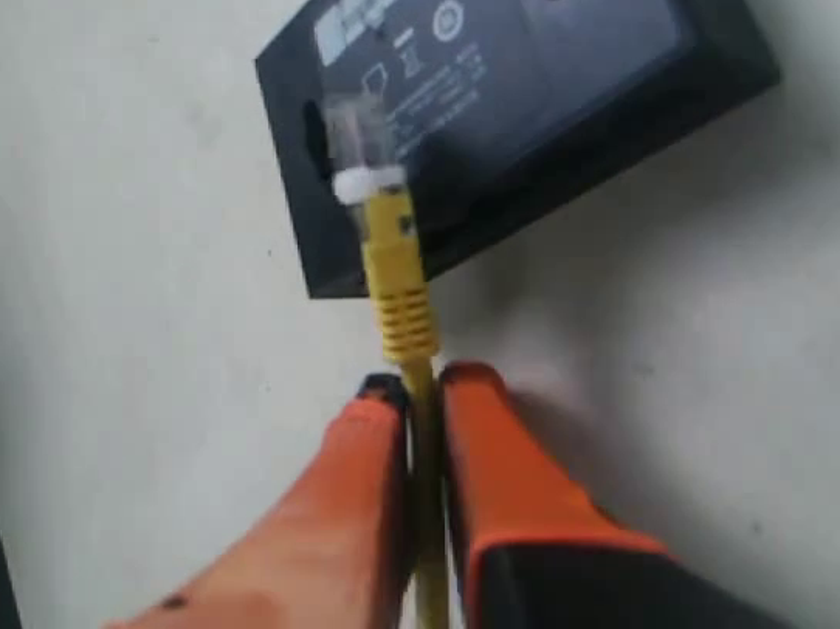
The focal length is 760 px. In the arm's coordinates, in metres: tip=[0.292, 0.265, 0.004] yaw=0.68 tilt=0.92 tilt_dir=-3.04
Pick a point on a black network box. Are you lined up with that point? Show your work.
Black network box: at (546, 33)
Going straight down, the gripper lands at: (511, 429)
Gap right in the picture ≈ 0.026 m
Gap up in the picture ≈ 0.059 m
Picture right, in the arm's axes = (cos(yaw), sin(yaw)) = (cos(0.68), sin(0.68)) = (0.778, 0.629)
Picture up, in the arm's axes = (-sin(yaw), cos(yaw)) = (-0.629, 0.778)
Move = gap right × picture right + gap up × picture up = 0.026 × (0.778, 0.629) + 0.059 × (-0.629, 0.778) = (-0.017, 0.062) m
Target = tip + move = (0.292, 0.265) + (-0.017, 0.062) = (0.275, 0.327) m
Distance to move = √((-0.017)² + 0.062²) = 0.064 m
Lined up (within 0.02 m)? 0.064 ≥ 0.02, so no
